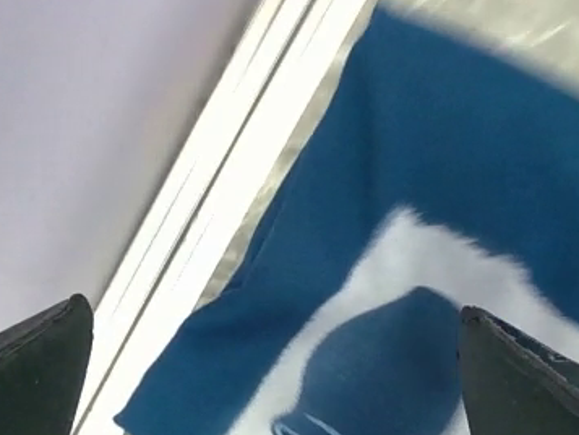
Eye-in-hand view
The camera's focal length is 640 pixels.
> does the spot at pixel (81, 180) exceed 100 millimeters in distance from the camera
yes
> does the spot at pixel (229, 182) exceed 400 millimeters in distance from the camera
no
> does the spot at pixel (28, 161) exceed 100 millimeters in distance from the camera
yes
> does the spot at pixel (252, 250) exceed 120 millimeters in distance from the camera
yes
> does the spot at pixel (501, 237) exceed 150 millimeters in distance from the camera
yes
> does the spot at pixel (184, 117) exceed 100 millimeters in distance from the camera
yes
